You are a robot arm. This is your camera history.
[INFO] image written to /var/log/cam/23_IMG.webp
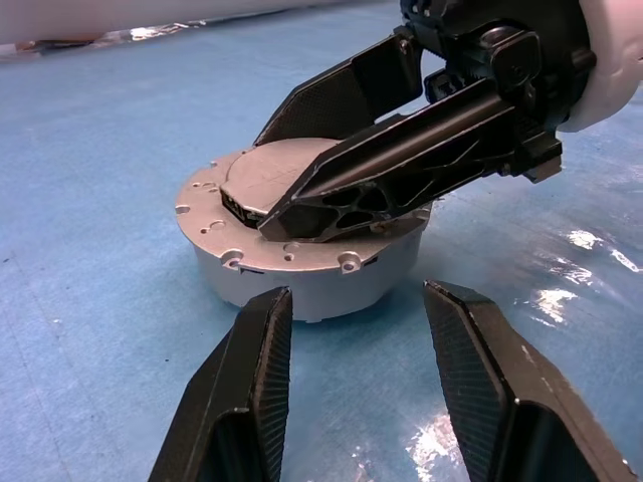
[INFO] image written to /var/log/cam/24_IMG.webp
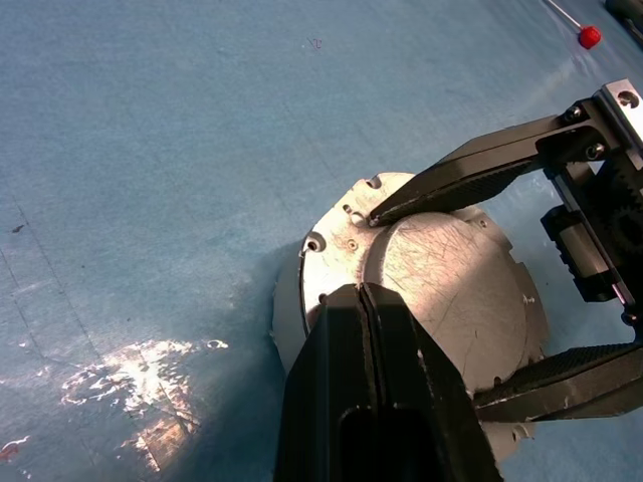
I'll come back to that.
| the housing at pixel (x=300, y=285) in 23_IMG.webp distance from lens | 5 inches |
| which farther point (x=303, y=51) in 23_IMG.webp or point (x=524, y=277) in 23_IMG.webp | Point (x=303, y=51) in 23_IMG.webp |
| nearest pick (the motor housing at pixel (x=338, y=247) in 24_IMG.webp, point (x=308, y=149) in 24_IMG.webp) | The motor housing at pixel (x=338, y=247) in 24_IMG.webp |
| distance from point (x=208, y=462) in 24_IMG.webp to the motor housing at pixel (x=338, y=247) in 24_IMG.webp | 3 inches |
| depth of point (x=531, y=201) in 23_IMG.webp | 8 inches |
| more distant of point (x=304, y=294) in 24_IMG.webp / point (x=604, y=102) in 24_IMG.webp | Point (x=604, y=102) in 24_IMG.webp |
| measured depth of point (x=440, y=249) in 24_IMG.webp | 5 inches |
